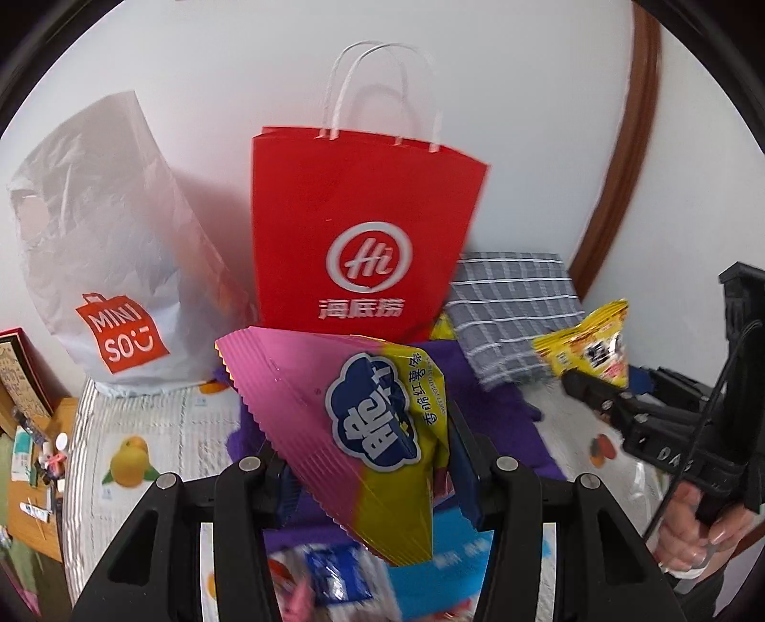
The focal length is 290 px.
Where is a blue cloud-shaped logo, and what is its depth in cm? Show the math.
Pixel: (367, 402)
Edge pixels: (355, 355), (385, 471)
Size in the image = √((385 − 355)² + (471 − 355)²) = 120 px
Physical size ≈ 3.8 cm
Distance = focal length × physical size ÷ size in the image = 290 × 3.8 ÷ 120 = 9.2 cm
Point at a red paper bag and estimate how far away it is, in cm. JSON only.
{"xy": [359, 219], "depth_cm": 25.2}
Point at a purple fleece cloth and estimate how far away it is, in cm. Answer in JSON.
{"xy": [497, 413], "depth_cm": 35.1}
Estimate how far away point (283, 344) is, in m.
0.09
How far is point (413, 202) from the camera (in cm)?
25.5
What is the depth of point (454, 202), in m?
0.27
